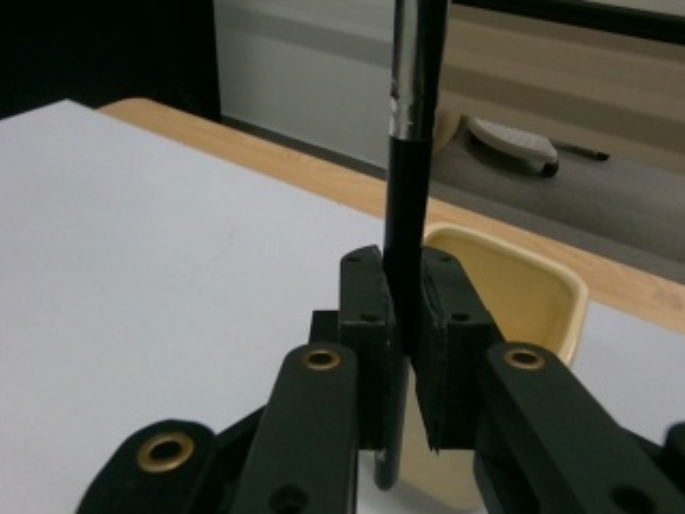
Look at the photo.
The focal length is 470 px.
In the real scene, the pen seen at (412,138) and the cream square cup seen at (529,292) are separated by 16.9 centimeters, point to point.
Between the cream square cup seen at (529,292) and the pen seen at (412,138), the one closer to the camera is the pen.
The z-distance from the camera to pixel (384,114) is 152.4 centimeters.
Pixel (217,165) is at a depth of 48.6 centimeters.
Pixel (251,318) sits 32.5 centimeters from the camera.
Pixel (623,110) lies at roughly 115.6 centimeters from the camera.
